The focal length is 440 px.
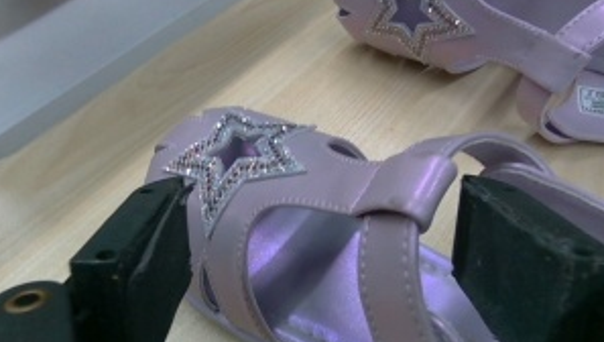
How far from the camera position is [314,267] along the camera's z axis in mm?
149

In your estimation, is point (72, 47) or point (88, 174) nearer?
point (88, 174)

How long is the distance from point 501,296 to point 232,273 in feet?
0.186

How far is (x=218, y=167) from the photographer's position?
0.119 m

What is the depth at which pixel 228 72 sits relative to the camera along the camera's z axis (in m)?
0.235

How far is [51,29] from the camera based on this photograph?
0.263 meters

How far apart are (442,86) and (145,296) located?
0.181 metres

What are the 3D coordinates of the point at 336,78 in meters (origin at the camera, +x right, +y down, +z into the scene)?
(0.017, -0.047, 0.224)

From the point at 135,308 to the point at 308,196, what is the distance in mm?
41

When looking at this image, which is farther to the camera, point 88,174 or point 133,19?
point 133,19

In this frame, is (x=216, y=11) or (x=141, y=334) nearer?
(x=141, y=334)

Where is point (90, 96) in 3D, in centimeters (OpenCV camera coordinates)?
(-11.2, -3.9, 22.9)

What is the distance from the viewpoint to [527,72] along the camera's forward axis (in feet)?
0.548

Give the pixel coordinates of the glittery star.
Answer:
(234,159)

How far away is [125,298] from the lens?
6.5 centimetres

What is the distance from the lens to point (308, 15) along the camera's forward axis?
0.262 m

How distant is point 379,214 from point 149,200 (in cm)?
4.4

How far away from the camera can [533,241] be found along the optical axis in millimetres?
72
